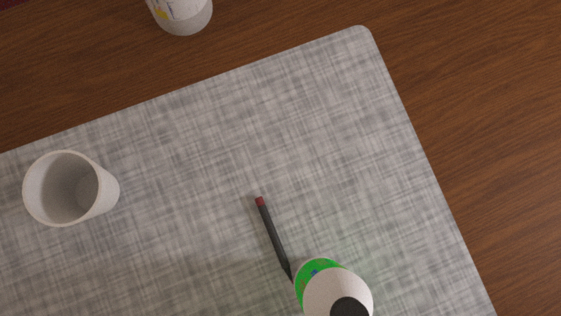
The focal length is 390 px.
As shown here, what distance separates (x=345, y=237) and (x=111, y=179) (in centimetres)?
27.9

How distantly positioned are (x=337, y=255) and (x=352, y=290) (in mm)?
132

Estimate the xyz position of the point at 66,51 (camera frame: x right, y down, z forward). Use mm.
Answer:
(-265, -131, 485)

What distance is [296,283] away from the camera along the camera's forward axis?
0.434 metres

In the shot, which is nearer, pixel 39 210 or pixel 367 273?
pixel 39 210

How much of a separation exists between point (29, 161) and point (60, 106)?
73 mm

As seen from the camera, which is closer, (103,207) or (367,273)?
(103,207)

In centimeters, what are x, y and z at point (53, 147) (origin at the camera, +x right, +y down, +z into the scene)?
(-27.1, -1.2, 46.8)

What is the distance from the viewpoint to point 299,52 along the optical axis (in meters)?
0.502

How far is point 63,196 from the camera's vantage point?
1.428 ft

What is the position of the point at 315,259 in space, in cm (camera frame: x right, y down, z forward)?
(3.9, 11.6, 44.5)

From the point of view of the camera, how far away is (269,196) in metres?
0.474

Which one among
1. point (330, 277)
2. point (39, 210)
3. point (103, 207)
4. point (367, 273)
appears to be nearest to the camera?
point (330, 277)

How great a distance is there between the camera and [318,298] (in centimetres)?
34.3

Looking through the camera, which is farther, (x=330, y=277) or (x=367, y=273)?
(x=367, y=273)

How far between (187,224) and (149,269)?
67mm

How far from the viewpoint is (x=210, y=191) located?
1.546 feet

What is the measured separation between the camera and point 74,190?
45.6 cm

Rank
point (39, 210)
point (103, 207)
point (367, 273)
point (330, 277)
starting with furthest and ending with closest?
point (367, 273) → point (103, 207) → point (39, 210) → point (330, 277)

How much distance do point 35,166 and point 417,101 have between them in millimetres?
440

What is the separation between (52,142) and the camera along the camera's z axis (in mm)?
469

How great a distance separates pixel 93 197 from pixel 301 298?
26.8 centimetres

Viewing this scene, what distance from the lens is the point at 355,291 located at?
33.9 cm
